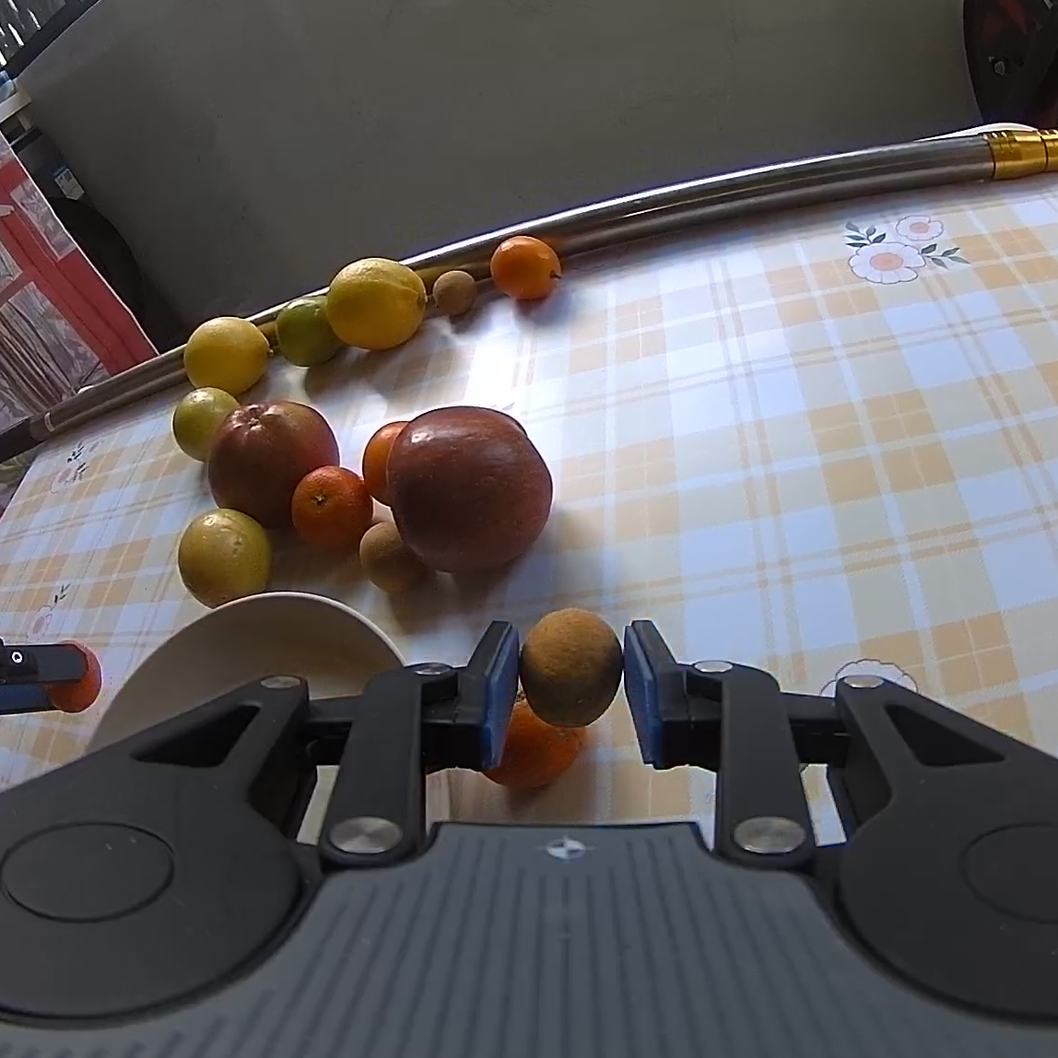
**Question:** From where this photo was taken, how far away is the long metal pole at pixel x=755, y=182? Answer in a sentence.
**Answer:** The estimated depth of the long metal pole at pixel x=755, y=182 from the camera is 14.5 in.

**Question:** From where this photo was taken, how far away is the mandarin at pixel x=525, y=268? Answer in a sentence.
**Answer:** The estimated depth of the mandarin at pixel x=525, y=268 from the camera is 14.9 in.

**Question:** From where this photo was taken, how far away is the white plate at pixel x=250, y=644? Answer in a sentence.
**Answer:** The estimated depth of the white plate at pixel x=250, y=644 from the camera is 10.5 in.

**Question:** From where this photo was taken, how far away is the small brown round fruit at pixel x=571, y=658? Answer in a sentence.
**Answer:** The estimated depth of the small brown round fruit at pixel x=571, y=658 from the camera is 5.2 in.

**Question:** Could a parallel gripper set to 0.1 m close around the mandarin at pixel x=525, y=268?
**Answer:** Yes

